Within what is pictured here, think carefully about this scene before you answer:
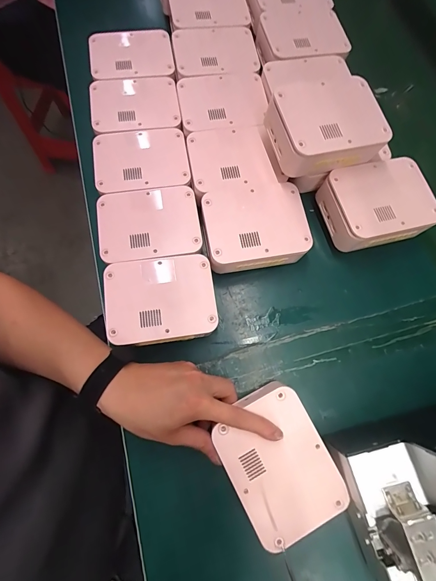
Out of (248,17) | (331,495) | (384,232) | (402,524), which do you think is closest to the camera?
(402,524)

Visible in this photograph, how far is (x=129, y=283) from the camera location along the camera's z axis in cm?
36.2

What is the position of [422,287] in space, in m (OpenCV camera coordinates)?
(0.266, -0.004, 0.405)

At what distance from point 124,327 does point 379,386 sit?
30.9 cm

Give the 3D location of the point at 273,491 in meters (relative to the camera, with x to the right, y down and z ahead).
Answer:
(0.053, 0.194, 0.310)

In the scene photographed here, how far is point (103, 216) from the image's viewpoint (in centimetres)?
38.7

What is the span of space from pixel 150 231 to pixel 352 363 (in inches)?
11.81

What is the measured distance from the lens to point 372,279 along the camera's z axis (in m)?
0.413

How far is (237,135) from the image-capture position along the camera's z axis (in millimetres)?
415

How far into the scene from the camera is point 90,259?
1211 millimetres

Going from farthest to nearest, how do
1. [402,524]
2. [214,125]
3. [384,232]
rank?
1. [214,125]
2. [384,232]
3. [402,524]

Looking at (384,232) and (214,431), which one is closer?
(214,431)

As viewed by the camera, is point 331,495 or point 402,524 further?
point 331,495

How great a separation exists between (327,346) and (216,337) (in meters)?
0.141

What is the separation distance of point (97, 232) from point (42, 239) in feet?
3.582

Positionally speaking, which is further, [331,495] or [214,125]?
[214,125]

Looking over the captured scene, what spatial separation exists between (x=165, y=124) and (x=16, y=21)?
0.515 m

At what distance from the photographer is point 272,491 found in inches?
12.21

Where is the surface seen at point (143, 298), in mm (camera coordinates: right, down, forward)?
(-88, 8, 359)

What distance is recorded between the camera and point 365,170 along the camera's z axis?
0.384 metres

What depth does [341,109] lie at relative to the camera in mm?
345

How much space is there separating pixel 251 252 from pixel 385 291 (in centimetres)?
19.0

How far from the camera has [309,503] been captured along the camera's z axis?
311 millimetres
